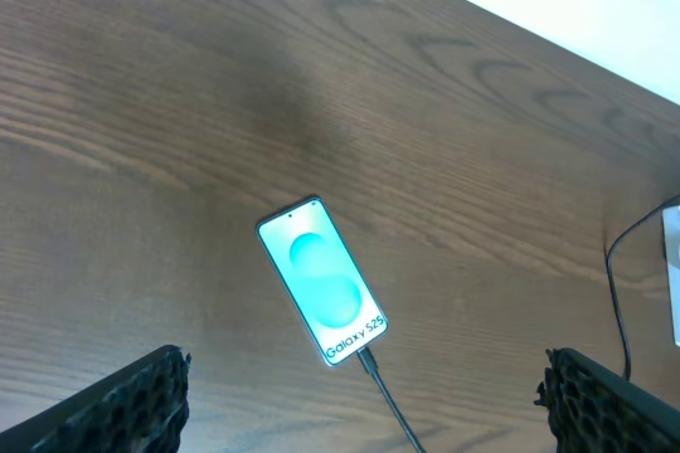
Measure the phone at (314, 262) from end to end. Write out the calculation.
True span ≈ 14.7 cm
Opposite edges: (285, 209), (360, 347)
Span in the image = sqrt((360 - 285)^2 + (347 - 209)^2) = 157 px
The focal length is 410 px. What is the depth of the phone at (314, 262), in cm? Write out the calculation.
Depth = focal length * true span / span in the image = 410 * 14.7 / 157 = 38.4 cm
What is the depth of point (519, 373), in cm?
45.5
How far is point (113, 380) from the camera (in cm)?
7.3
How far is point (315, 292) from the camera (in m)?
0.377
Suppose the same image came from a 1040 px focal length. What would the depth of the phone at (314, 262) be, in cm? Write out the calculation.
Depth = focal length * true span / span in the image = 1040 * 14.7 / 157 = 97.4 cm
